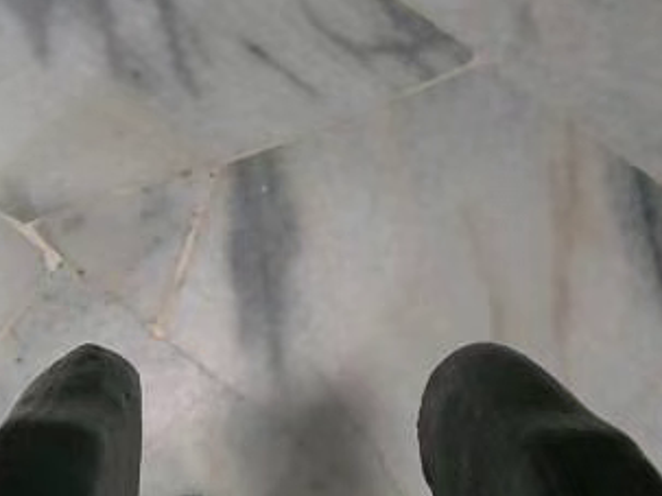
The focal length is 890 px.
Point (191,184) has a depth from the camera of 665mm.
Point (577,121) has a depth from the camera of 704mm.
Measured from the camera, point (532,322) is 673mm away.
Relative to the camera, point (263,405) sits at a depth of 642mm.
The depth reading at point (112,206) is 656mm.
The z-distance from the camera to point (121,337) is 638mm.
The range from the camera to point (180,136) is 671mm.
